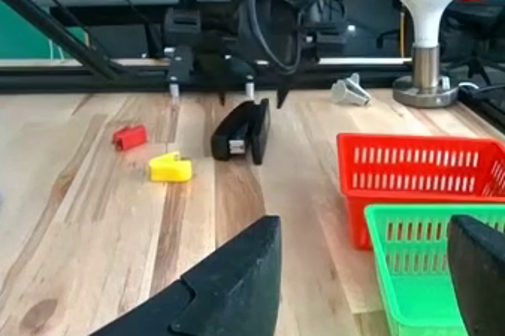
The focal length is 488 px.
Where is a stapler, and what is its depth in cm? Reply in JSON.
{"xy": [241, 127], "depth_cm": 53.8}
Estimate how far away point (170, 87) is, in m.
0.691
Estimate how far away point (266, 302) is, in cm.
8.9
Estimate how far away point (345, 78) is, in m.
0.774
